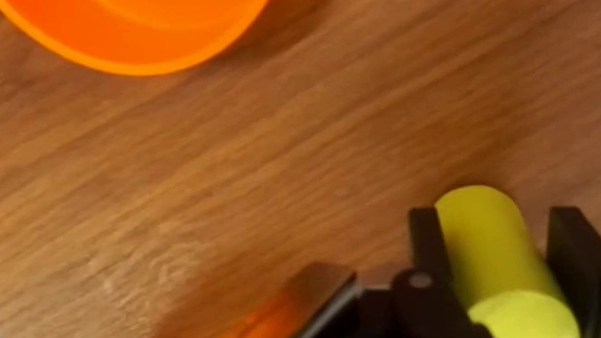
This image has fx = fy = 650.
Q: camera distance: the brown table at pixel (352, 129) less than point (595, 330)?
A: No
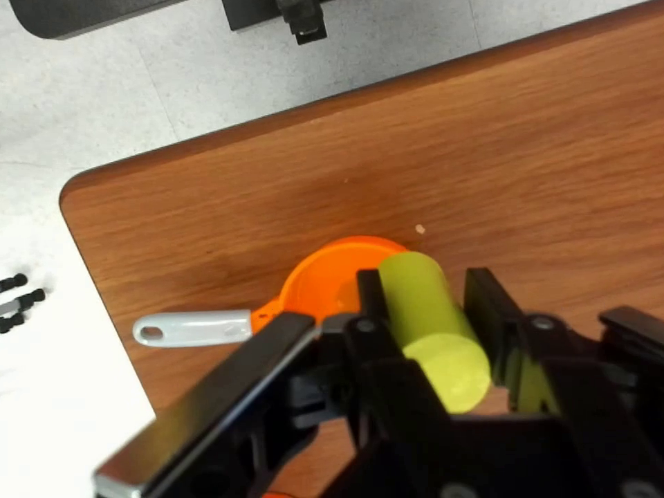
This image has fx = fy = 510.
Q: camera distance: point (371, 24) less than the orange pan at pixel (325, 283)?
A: No
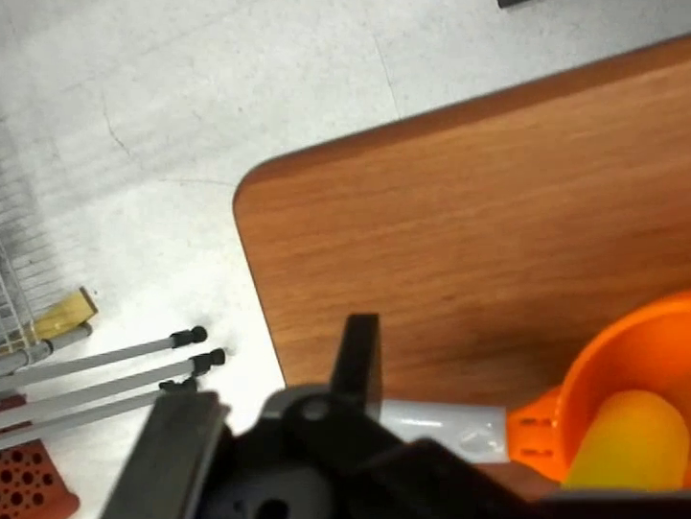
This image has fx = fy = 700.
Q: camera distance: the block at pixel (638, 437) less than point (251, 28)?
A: Yes
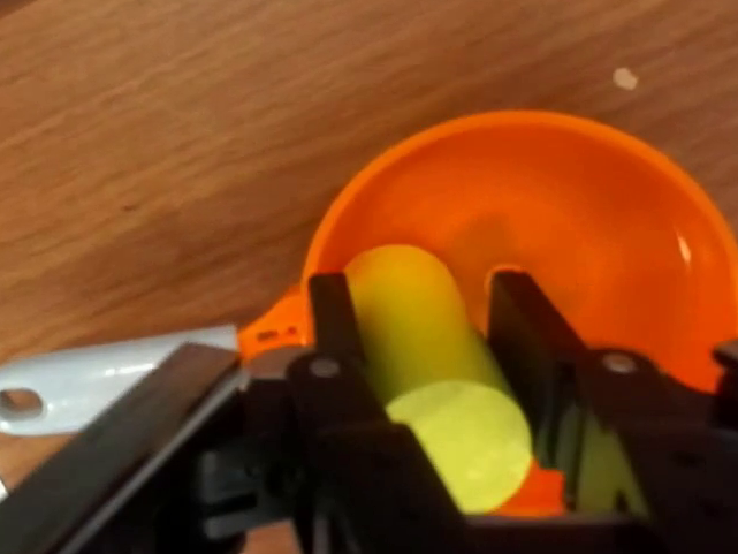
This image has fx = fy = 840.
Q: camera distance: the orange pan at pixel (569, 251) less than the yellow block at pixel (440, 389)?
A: No
